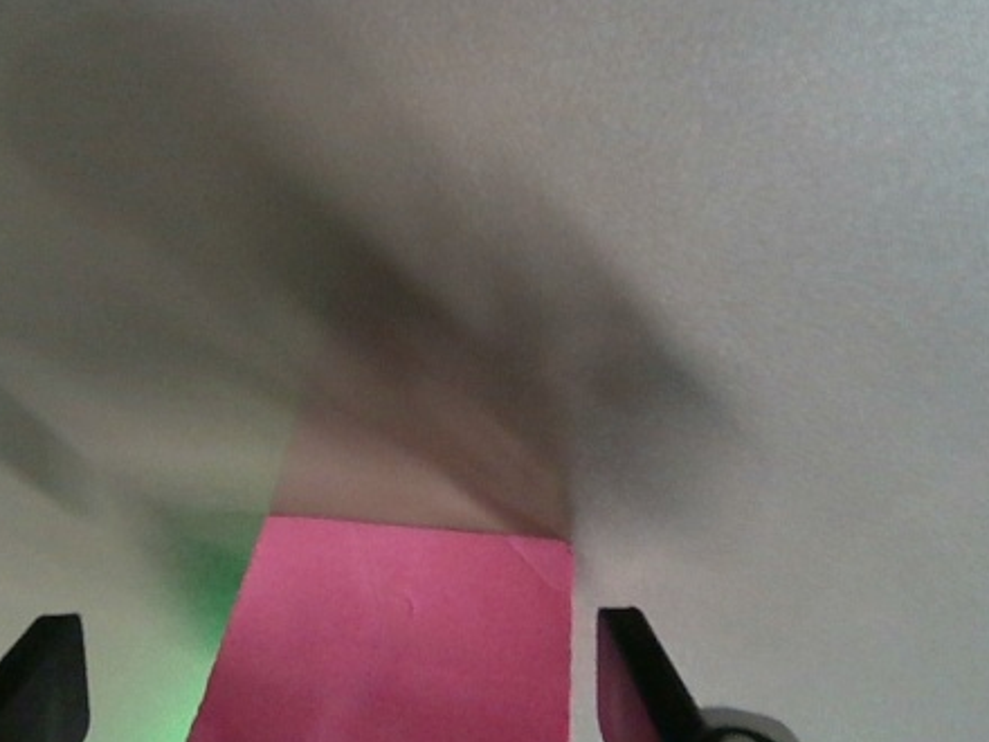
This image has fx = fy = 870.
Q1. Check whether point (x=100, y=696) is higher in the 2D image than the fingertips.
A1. No

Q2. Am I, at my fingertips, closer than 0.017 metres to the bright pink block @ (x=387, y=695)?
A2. No

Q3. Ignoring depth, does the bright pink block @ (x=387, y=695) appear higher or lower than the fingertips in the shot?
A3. Lower

